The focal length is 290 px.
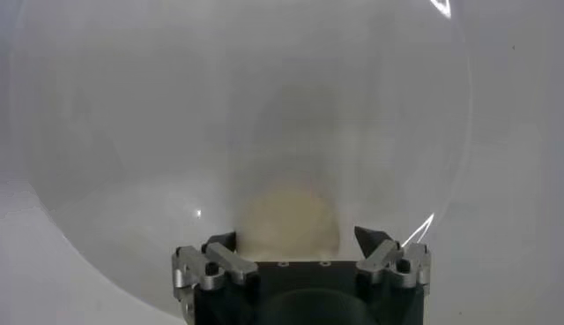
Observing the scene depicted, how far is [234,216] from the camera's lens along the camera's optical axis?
22.9 cm

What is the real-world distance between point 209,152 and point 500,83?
25.3cm

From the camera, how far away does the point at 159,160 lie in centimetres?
20.9

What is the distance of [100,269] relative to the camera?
0.678ft

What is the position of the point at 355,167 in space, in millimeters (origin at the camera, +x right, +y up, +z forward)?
(58, 1, 236)

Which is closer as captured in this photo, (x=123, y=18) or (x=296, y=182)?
(x=123, y=18)

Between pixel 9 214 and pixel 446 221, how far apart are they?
342 millimetres

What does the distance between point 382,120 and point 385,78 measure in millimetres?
33

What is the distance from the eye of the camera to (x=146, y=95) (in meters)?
0.200

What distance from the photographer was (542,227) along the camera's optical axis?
27.9 cm

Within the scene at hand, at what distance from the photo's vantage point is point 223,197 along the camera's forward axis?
0.222 m

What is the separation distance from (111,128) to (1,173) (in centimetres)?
7.9

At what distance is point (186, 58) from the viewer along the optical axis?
20.1 centimetres

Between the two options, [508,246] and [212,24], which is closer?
[212,24]

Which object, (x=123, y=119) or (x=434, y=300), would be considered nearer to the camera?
(x=123, y=119)

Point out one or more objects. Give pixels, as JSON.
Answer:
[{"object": "baozi", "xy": [288, 221]}]

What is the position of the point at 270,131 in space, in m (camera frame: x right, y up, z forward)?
(-0.011, 0.028, 0.220)

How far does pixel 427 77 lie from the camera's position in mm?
228
